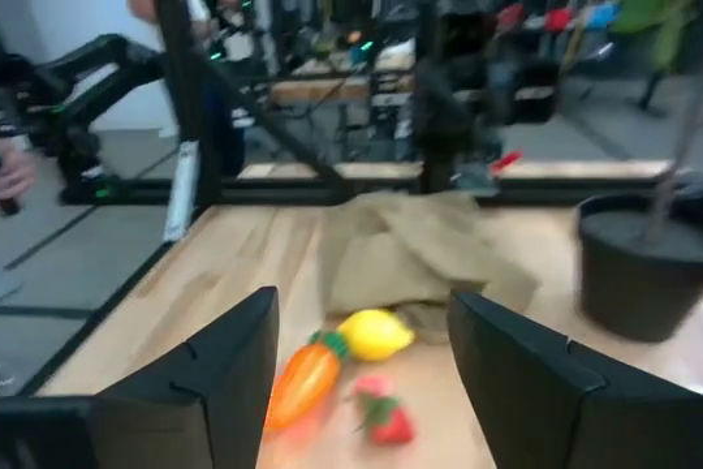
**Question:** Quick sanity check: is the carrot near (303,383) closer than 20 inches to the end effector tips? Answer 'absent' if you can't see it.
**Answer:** yes

